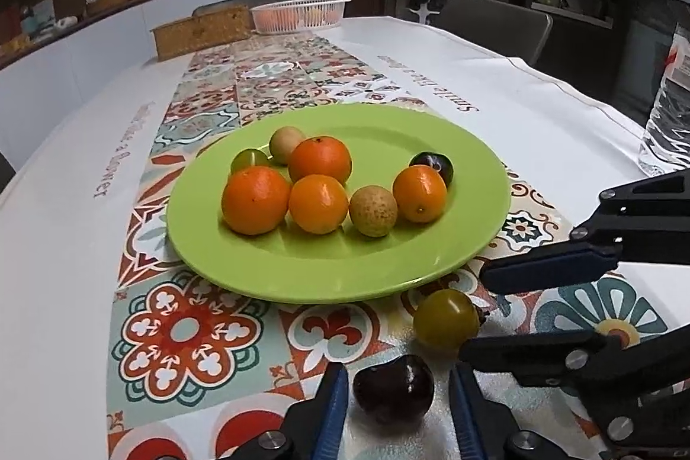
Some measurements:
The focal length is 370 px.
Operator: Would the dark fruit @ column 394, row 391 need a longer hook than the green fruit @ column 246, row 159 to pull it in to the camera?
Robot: no
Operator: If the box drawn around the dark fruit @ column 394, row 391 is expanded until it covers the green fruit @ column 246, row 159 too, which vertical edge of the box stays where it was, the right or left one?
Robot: right
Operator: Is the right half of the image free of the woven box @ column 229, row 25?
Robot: yes
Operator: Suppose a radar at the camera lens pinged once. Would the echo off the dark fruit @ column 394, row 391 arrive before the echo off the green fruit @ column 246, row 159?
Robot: yes
